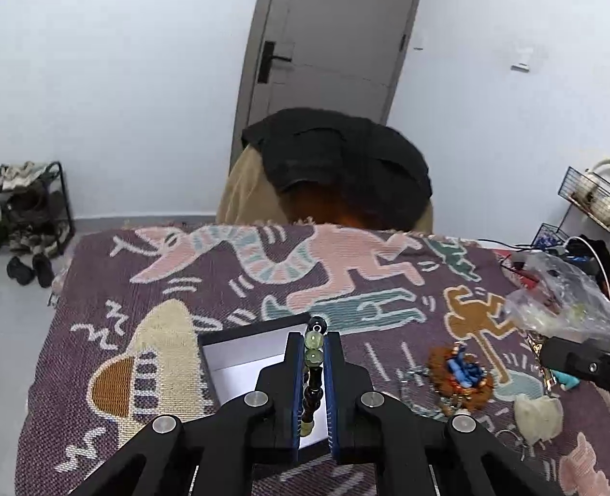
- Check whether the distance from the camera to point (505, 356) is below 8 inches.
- No
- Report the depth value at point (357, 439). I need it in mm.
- 65 millimeters
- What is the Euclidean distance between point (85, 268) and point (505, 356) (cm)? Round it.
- 59 centimeters
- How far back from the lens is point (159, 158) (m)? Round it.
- 1.45 meters
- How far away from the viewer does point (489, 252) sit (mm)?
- 565 millimeters
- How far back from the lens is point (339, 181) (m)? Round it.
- 0.67 meters
